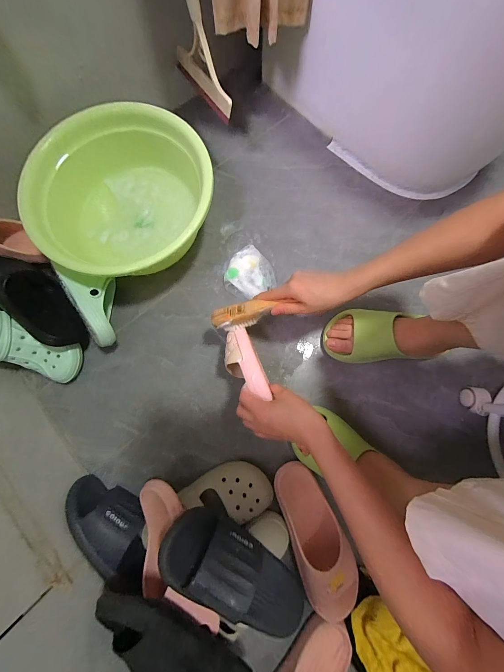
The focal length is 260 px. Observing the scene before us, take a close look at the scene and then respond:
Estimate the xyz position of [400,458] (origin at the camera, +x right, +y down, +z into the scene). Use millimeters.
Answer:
(299, 248, 525)

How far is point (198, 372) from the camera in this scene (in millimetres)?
567

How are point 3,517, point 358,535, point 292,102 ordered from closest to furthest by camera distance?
point 358,535, point 3,517, point 292,102

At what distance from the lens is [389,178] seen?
2.072ft

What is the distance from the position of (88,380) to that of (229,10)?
756 mm

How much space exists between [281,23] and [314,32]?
67 millimetres

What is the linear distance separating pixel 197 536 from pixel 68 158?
751 millimetres

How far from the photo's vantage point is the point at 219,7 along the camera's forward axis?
46.1cm

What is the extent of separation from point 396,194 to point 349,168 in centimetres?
13.3

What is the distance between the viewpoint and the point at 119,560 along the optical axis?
0.41 metres

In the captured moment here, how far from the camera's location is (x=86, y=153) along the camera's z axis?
22.04 inches

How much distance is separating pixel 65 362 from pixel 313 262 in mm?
577

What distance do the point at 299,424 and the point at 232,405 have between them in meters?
0.23

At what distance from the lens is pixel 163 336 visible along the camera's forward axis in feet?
1.92

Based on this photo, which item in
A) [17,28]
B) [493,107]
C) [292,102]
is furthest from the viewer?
[292,102]

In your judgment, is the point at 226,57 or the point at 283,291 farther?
the point at 226,57

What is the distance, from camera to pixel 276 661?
1.508 ft

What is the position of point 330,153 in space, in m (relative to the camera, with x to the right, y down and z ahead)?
(0.201, -0.464, 0.663)

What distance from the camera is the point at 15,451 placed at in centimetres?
43.5

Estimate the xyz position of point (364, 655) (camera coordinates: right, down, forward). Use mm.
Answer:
(192, 547, 444)

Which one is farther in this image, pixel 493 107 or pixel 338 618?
pixel 493 107

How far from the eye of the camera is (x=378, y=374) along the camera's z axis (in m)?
0.56

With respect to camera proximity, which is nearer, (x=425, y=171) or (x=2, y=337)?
(x=2, y=337)
